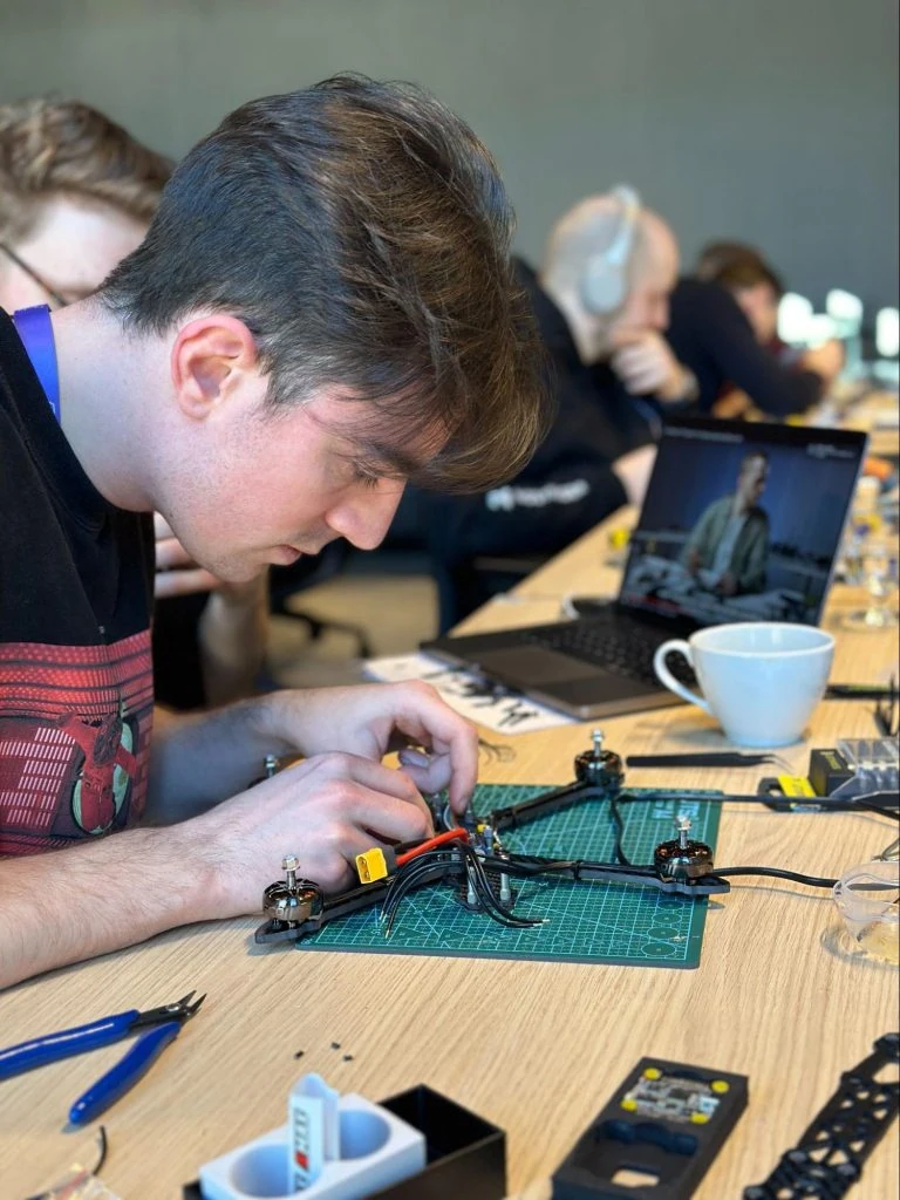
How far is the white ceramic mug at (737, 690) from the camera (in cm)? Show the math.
Opposite edges: (654, 673), (830, 673)
Actual size ≈ 17.1 cm
Apparent size = 830 − 654 = 176 px
Focal length ≈ 1410 px
Depth = focal length × actual size / apparent size = 1410 × 17.1 / 176 = 137.0 cm
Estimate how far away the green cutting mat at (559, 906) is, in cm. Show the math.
Opposite edges: (298, 946), (698, 965)
Actual size ≈ 27.9 cm
Apparent size = √((698 − 298)² + (965 − 946)²) = 400 px
Depth = focal length × actual size / apparent size = 1410 × 27.9 / 400 = 98.3 cm
